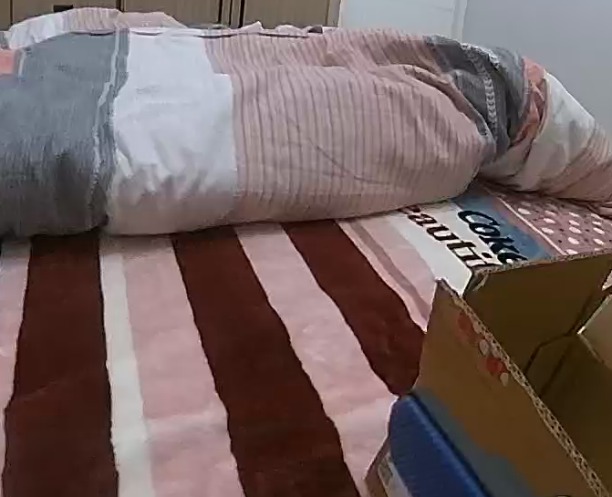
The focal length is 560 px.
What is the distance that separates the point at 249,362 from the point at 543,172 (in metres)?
0.639

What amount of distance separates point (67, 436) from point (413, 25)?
9.750ft

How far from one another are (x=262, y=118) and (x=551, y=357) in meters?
0.420

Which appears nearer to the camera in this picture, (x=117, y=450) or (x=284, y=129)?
(x=117, y=450)

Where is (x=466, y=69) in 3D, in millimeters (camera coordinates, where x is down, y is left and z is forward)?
(-260, -254, 794)

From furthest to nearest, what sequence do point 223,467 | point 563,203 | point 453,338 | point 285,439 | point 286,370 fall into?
point 563,203, point 286,370, point 285,439, point 223,467, point 453,338

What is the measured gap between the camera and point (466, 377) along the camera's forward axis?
241mm

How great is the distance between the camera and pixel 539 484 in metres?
0.195

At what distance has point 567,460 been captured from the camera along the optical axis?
7.20 inches

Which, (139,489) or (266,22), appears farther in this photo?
(266,22)

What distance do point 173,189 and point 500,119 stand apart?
0.510m

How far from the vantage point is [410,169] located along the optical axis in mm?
729

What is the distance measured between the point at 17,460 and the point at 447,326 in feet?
0.893

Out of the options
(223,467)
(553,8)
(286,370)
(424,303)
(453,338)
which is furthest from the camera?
(553,8)

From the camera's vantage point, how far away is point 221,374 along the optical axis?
0.420 meters

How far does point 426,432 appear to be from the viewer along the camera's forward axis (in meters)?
0.105

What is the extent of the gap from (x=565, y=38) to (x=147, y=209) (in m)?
2.378

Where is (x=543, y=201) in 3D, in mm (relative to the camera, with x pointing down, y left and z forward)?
(-74, -408, 888)

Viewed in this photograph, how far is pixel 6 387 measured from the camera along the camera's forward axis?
36.2 cm

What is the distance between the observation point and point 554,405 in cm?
36.9

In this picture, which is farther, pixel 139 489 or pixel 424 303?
pixel 424 303

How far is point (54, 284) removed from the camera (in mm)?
492

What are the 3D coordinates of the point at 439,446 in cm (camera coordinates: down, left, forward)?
(3.7, -2.7, 10.0)
